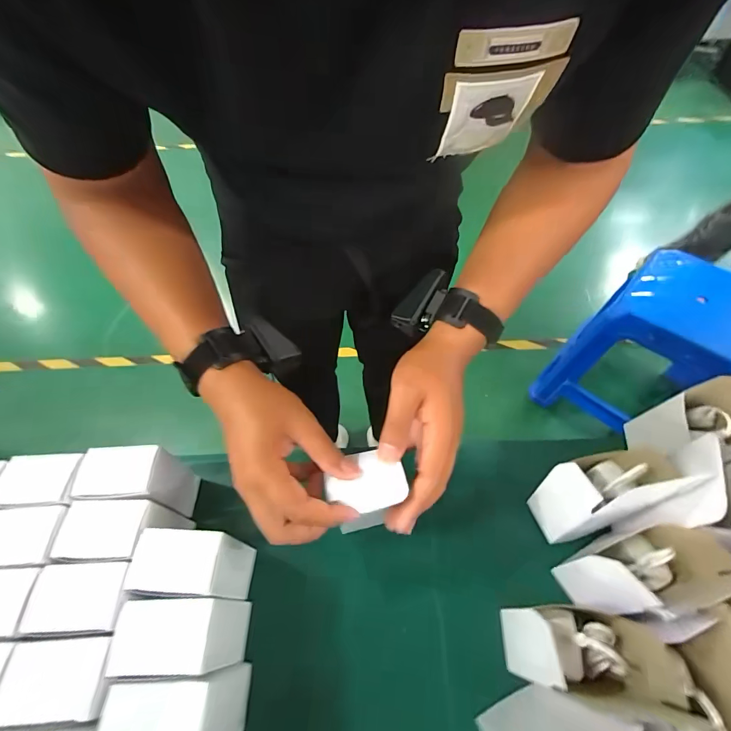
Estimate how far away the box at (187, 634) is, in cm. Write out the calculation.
Edges: (112, 638), (248, 635)
Real span ≈ 10.6 cm
Apparent span = √((248 - 112)² + (638 - 635)²) = 136 px
Focal length ≈ 360 px
Distance from the camera = focal length · real span / apparent span = 360 · 10.6 / 136 = 28.1 cm
